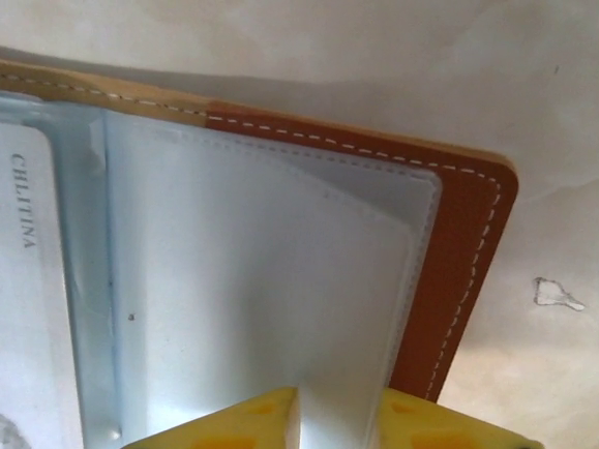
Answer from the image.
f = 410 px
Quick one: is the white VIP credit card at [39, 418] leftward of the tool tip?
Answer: Yes.
